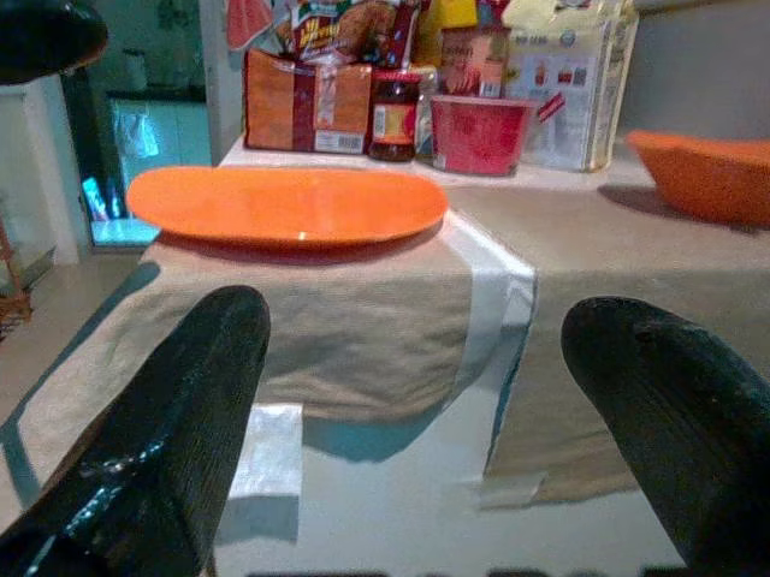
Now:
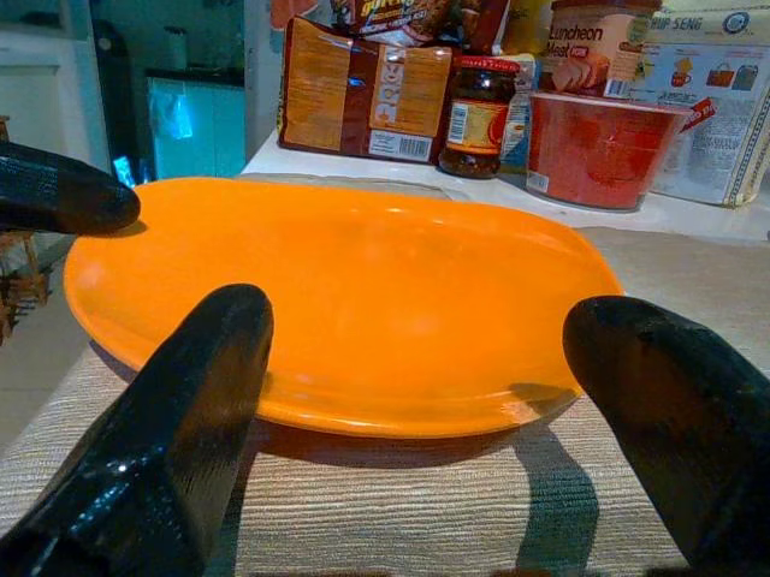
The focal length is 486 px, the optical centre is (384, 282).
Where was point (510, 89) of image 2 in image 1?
[415, 94]
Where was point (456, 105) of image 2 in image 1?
[377, 108]
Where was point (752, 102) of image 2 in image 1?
[587, 95]
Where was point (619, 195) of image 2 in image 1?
[495, 166]
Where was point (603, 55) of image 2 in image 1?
[475, 66]
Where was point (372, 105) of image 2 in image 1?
[314, 112]
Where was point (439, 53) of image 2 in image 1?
[362, 70]
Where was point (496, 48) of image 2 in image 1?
[405, 64]
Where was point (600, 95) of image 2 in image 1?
[477, 95]
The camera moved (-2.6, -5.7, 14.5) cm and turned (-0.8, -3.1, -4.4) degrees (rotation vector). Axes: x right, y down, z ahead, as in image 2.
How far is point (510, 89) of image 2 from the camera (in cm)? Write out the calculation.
Match in image 1: (415, 94)
Lens distortion: small
With the camera's turn undone = (415, 94) rotated by (0.8, 3.1, 4.4) degrees = (457, 89)
Parallax in x = 457 − 510 = -53 px
Pixels from centre = 457 − 384 = 73 px
Depth = (focal length × move right − pixels from centre × move ahead) ÷ parallax = (486 × (-2.6) − 73 × 14.5) ÷ (-53) = (-1263.6 − 1058.5) ÷ (-53) = -2322.1 ÷ (-53) = 43.8 cm
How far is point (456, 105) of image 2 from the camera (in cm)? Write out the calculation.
Match in image 1: (377, 108)
Lens distortion: small
With the camera's turn undone = (377, 108) rotated by (0.8, 3.1, 4.4) degrees = (417, 101)
Parallax in x = 417 − 456 = -39 px
Pixels from centre = 417 − 384 = 33 px
Depth = (focal length × move right − pixels from centre × move ahead) ÷ parallax = (486 × (-2.6) − 33 × 14.5) ÷ (-39) = (-1263.6 − 478.5) ÷ (-39) = -1742.1 ÷ (-39) = 44.7 cm
